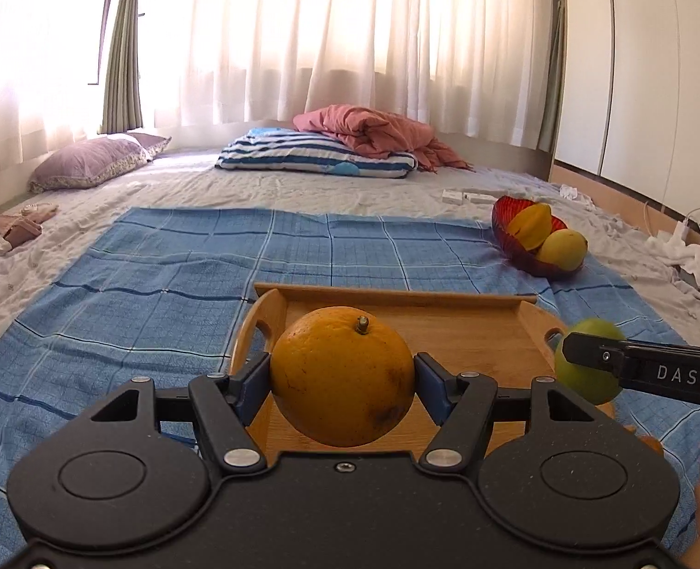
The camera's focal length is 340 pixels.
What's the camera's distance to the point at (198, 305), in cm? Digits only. 38.8
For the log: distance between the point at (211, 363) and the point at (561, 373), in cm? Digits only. 29.4
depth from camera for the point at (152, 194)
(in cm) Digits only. 81.3
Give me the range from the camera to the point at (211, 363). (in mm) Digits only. 305
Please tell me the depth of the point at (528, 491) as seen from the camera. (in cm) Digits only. 4.7
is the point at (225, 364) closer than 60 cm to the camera Yep.
